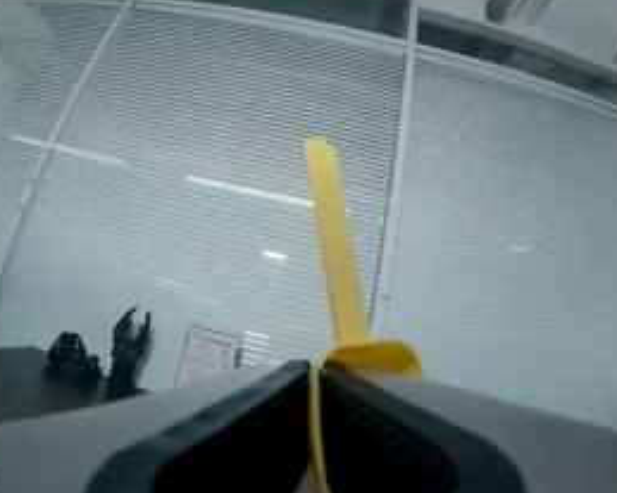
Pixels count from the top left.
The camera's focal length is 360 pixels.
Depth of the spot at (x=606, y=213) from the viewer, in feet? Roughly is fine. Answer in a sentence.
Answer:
It's roughly 4 ft from the lens.
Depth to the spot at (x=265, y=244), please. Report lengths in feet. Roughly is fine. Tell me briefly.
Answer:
4 ft, roughly.
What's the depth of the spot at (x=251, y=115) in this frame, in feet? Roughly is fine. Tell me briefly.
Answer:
Roughly 4 ft.
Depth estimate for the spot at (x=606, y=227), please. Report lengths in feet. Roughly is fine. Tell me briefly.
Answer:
Estimated at 4 ft.
